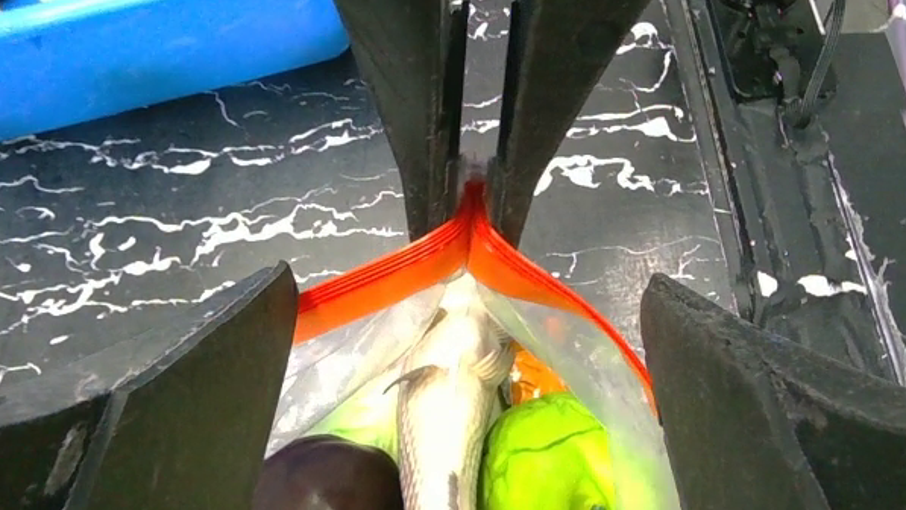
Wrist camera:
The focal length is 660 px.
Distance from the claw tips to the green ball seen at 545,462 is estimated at 3.4 inches.
